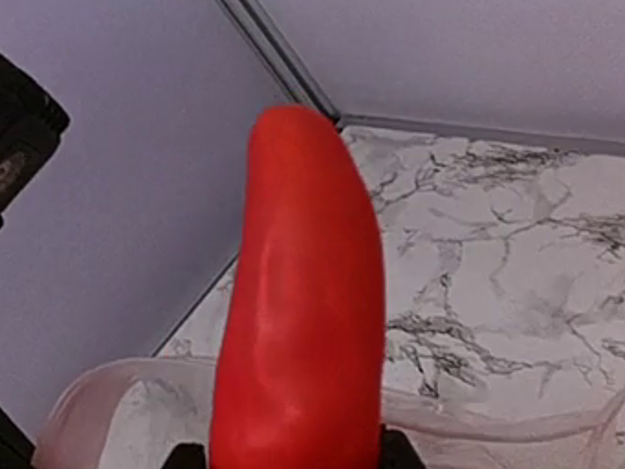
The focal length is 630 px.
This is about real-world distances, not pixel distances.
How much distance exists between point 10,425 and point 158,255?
563mm

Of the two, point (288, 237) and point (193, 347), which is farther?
point (193, 347)

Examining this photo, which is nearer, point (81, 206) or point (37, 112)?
point (37, 112)

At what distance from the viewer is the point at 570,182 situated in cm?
48.7

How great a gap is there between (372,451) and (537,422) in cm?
32.8

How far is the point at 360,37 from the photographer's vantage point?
629 mm

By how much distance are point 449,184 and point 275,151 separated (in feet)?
1.646

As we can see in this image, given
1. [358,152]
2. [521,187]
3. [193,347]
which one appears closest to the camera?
[521,187]

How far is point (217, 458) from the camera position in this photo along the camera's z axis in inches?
3.24

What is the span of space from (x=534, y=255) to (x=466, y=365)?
0.100 metres

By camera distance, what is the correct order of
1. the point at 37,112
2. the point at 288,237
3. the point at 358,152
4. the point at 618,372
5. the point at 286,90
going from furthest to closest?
the point at 286,90, the point at 358,152, the point at 618,372, the point at 37,112, the point at 288,237

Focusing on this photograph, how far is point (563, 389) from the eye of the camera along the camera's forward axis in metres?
0.382

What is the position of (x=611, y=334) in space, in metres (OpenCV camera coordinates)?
(0.197, 0.070, 0.386)

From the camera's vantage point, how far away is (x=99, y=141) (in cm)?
63.7

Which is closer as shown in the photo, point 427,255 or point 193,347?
point 427,255

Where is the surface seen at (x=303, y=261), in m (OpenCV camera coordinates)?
(-0.001, 0.003, 0.080)

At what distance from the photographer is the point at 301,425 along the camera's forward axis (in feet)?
0.254

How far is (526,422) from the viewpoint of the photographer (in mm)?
376

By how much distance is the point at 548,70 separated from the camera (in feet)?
1.617

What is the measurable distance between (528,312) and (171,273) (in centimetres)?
42.0

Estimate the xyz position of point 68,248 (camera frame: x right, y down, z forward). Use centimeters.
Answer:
(-25.5, 1.9, 63.4)

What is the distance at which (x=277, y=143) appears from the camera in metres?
0.085

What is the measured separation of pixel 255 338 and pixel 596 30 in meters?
0.440
